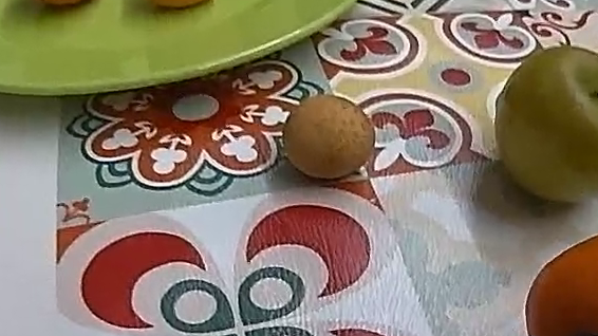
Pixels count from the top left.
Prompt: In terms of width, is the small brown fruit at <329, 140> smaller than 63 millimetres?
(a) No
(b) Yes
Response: b

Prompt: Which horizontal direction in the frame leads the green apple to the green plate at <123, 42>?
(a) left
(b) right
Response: a

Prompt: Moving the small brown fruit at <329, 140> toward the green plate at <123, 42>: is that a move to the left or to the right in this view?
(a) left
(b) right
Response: a

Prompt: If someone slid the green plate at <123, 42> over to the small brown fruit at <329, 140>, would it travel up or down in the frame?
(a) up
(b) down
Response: b

